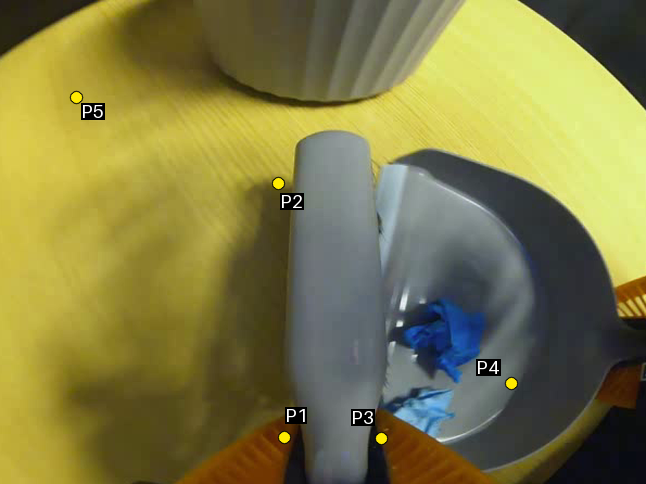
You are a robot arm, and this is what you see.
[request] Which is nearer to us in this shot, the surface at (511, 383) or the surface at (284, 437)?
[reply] the surface at (284, 437)
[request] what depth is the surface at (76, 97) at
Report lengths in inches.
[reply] 8.9 inches
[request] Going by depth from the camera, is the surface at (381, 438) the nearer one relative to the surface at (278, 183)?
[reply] yes
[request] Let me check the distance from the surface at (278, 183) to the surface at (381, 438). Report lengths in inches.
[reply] 7.0 inches
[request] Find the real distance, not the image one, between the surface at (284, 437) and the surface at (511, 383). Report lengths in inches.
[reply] 6.8 inches
